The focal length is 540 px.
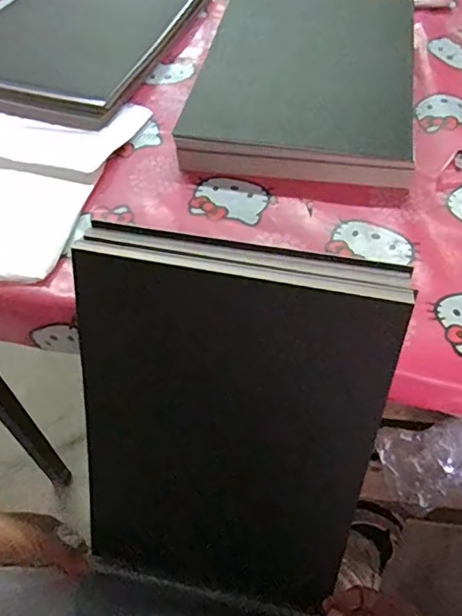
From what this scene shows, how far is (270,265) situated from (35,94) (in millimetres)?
440

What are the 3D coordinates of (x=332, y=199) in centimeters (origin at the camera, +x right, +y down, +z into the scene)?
(10.6, -11.3, 56.8)

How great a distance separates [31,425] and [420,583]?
804mm

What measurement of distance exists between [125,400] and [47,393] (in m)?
0.770

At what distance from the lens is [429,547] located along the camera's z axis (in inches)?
40.25

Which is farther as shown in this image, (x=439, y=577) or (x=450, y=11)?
(x=439, y=577)

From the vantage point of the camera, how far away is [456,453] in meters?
0.891

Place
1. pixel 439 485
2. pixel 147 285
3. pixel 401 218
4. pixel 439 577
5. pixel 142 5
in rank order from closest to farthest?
pixel 147 285 → pixel 401 218 → pixel 142 5 → pixel 439 485 → pixel 439 577

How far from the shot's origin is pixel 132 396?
0.504m

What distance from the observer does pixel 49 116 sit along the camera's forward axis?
2.172ft

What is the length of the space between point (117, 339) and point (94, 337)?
2.0cm

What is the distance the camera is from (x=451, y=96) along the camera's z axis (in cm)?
67.6

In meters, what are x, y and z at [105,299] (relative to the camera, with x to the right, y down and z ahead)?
(-0.104, -0.007, 0.448)

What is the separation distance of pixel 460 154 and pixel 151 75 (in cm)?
40.3

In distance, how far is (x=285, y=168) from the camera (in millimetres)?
587

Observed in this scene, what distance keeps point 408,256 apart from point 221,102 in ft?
0.913

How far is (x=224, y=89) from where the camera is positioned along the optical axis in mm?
636

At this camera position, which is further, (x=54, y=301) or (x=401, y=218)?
(x=401, y=218)

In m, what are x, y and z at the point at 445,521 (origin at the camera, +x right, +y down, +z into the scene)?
(0.405, 0.401, 1.000)

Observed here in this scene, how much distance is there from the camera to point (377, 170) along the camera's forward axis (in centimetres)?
58.3

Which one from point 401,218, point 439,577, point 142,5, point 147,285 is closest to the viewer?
point 147,285

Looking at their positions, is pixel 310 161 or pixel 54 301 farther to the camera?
pixel 310 161

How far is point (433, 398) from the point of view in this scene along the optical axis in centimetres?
44.3
